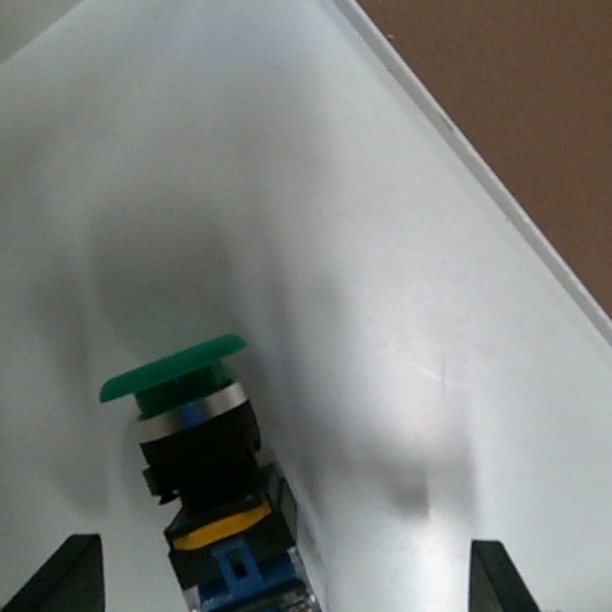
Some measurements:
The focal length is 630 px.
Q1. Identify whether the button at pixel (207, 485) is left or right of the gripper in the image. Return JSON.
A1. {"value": "left"}

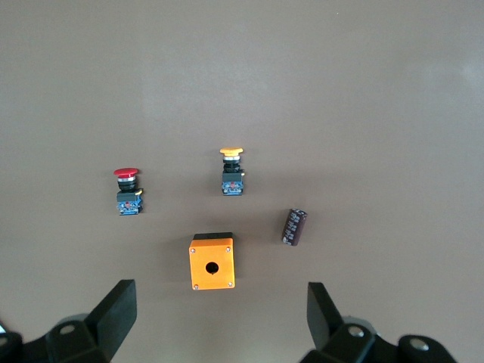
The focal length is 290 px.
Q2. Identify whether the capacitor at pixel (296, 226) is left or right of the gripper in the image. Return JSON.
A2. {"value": "right"}

